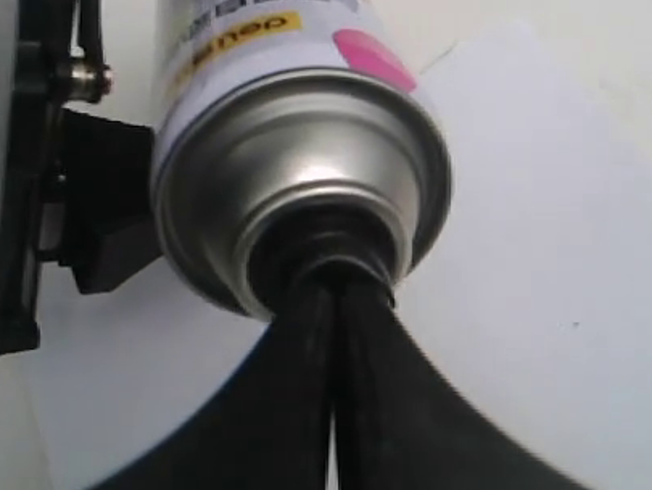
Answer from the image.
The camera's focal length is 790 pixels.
Relative to the spot at pixel (251, 57), the spot at pixel (60, 403) is further back by 144 mm.
Relative to the spot at pixel (561, 377), the spot at pixel (512, 42) is further back by 59 mm.
Relative to the spot at pixel (235, 4), the spot at pixel (185, 290) is further back by 136 mm.
The distance from the camera to the white paper seen at (581, 289) is 257 mm.
